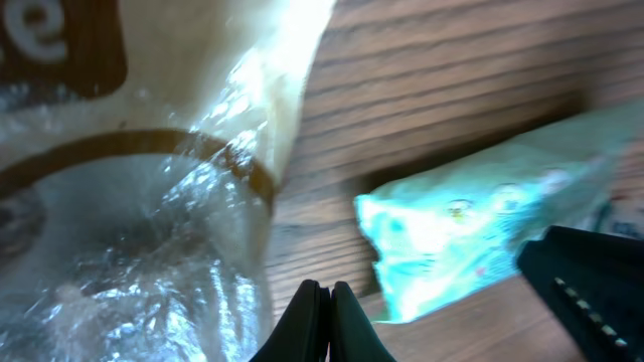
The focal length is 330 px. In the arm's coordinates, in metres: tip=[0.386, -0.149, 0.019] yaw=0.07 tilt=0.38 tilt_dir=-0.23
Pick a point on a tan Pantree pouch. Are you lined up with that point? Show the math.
Tan Pantree pouch: pixel (153, 84)
Spot straight below the gripper: (292, 235)
Offset right in the image ≈ -0.030 m
Offset up in the image ≈ 0.062 m
Image right, in the arm's axes = (cos(yaw), sin(yaw)) = (cos(0.07), sin(0.07)) = (0.998, 0.070)
Image up, in the arm's axes = (-sin(yaw), cos(yaw)) = (-0.070, 0.998)
Move = offset right × image right + offset up × image up = -0.030 × (0.998, 0.070) + 0.062 × (-0.070, 0.998) = (-0.034, 0.060) m
Goal = tip + move = (0.386, -0.149) + (-0.034, 0.060) = (0.352, -0.089) m
Distance to move = √((-0.034)² + 0.060²) = 0.069 m
Lined up (within 0.02 m)? 0.069 ≥ 0.02, so no
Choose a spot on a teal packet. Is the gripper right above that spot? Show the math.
Teal packet: pixel (450, 220)
Spot straight below the gripper: (292, 235)
Offset right in the image ≈ 0.047 m
Offset up in the image ≈ 0.013 m
Image right, in the arm's axes = (cos(yaw), sin(yaw)) = (cos(0.07), sin(0.07)) = (0.998, 0.070)
Image up, in the arm's axes = (-sin(yaw), cos(yaw)) = (-0.070, 0.998)
Move = offset right × image right + offset up × image up = 0.047 × (0.998, 0.070) + 0.013 × (-0.070, 0.998) = (0.046, 0.016) m
Goal = tip + move = (0.386, -0.149) + (0.046, 0.016) = (0.432, -0.133) m
Distance to move = √(0.046² + 0.016²) = 0.049 m
Lined up (within 0.02 m)? 0.049 ≥ 0.02, so no
